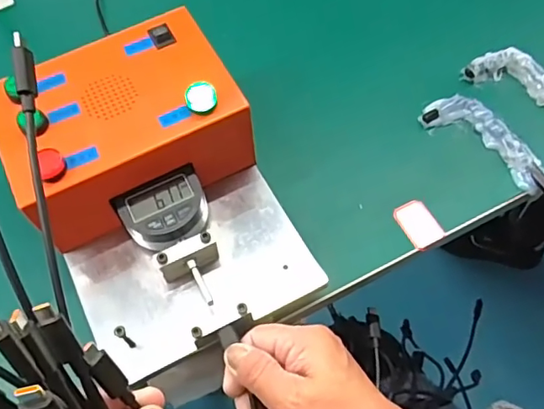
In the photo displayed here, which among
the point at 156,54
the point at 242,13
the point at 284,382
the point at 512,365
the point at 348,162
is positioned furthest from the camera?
the point at 512,365

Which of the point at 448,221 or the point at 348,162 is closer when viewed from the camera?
the point at 448,221

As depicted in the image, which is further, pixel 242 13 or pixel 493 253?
pixel 493 253

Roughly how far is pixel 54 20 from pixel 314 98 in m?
0.265

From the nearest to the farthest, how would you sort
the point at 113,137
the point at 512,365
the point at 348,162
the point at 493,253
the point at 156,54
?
the point at 113,137 < the point at 156,54 < the point at 348,162 < the point at 493,253 < the point at 512,365

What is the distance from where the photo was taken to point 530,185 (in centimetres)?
39.5

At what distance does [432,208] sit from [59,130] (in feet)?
0.865

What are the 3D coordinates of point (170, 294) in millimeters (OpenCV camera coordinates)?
(-67, 59, 341)

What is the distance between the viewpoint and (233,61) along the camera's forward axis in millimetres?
484

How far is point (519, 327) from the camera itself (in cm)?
128.1

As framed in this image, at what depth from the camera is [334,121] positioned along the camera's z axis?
1.474 ft

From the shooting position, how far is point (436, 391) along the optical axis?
482mm

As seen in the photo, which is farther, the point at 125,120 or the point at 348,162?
the point at 348,162

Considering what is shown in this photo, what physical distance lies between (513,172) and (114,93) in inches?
11.61

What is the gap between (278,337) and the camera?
297mm

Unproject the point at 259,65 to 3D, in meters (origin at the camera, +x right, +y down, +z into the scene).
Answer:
(-0.012, -0.126, 0.481)

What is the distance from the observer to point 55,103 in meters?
0.335

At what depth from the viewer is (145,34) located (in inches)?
14.29

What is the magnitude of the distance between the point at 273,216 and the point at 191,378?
121mm

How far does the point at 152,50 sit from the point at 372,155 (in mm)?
186

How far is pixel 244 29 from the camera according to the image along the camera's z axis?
49.8 cm

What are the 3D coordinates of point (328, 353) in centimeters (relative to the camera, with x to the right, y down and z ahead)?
(3.0, 8.0, 28.0)

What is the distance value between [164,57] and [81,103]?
2.46 inches
